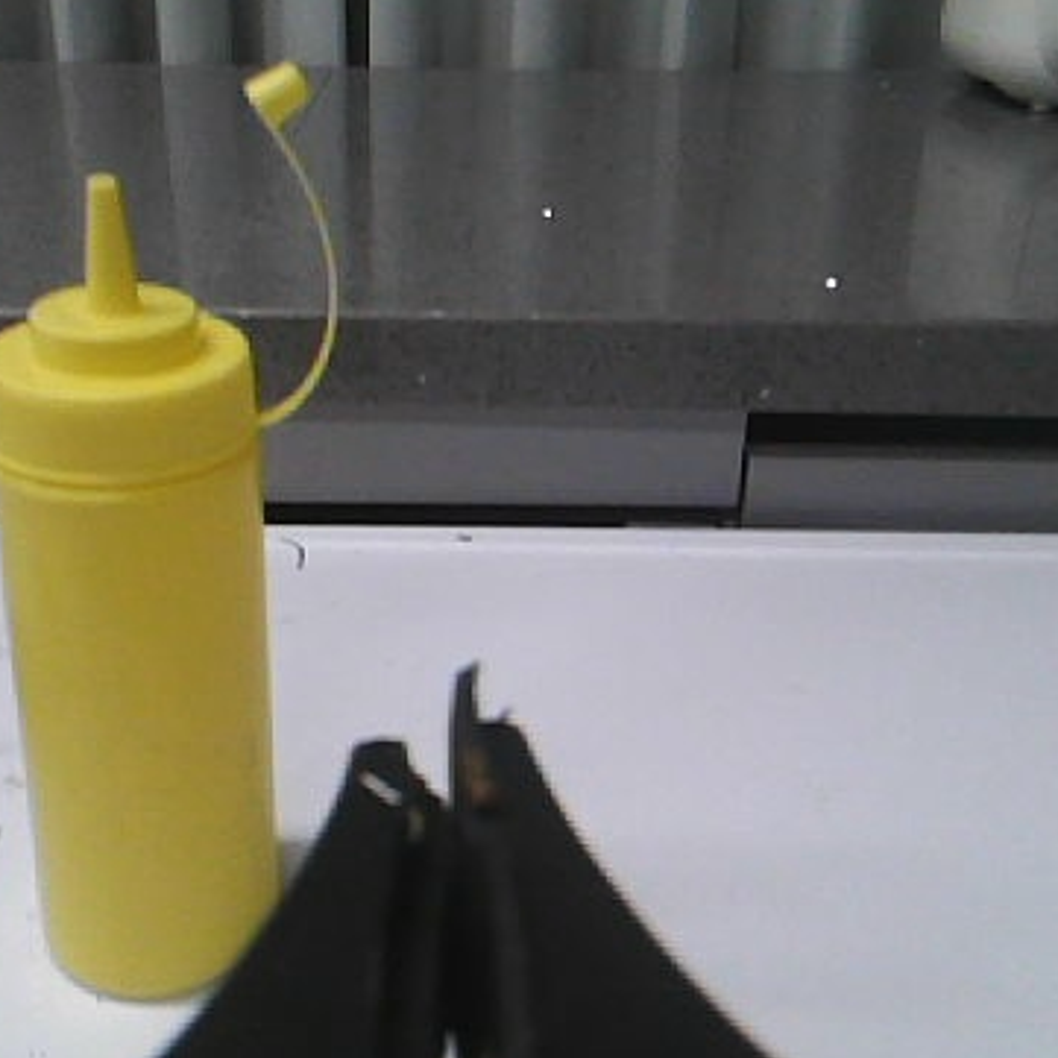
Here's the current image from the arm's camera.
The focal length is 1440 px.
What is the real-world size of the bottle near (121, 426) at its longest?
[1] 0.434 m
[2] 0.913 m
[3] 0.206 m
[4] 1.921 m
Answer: 3
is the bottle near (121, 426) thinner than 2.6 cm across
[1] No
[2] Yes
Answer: 1
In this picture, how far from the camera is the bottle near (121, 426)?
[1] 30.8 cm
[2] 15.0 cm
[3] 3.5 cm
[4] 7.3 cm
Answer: 1
